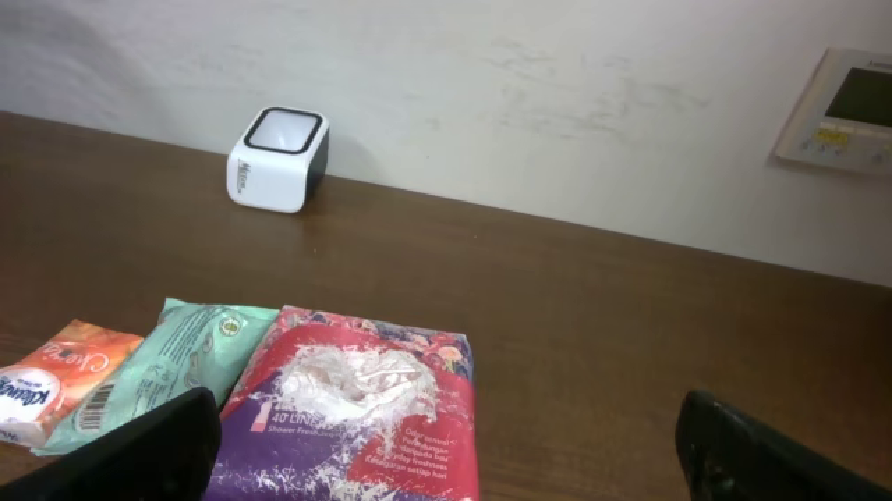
From the gripper, is the barcode toward the left or right edge of the image? -> left
Do your fingertips sit right of the mint-green packet? -> Yes.
